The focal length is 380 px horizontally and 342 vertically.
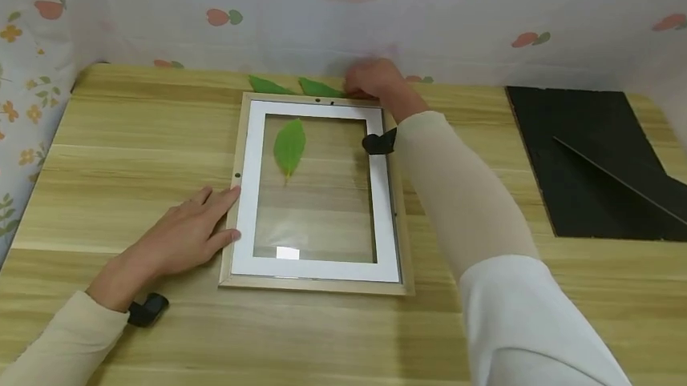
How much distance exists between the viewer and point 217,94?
0.590 m

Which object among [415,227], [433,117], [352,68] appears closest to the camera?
[433,117]

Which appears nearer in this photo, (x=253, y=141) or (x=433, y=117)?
(x=433, y=117)

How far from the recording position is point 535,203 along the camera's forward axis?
0.622m

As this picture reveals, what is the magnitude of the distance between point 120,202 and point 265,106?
263 mm

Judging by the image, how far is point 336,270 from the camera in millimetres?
490

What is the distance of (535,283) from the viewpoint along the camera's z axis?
1.033 feet

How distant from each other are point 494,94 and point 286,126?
0.381 m

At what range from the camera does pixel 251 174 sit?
0.518 metres

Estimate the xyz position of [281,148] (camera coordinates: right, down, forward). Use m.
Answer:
(-0.091, -0.073, 0.543)

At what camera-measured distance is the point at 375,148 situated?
0.510 metres

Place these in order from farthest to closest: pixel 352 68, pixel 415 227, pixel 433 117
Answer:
1. pixel 352 68
2. pixel 415 227
3. pixel 433 117

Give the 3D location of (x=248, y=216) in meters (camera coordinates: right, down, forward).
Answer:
(-0.126, 0.035, 0.490)

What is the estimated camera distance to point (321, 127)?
1.905ft

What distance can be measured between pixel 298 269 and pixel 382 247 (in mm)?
117

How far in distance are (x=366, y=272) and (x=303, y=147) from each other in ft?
0.698

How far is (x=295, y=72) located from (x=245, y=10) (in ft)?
0.538

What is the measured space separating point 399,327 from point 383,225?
137 millimetres

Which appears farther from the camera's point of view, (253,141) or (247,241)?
(253,141)

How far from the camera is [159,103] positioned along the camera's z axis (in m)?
0.552

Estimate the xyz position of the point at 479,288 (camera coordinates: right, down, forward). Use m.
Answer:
(0.105, 0.083, 0.332)

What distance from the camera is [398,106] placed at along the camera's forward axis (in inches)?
19.92
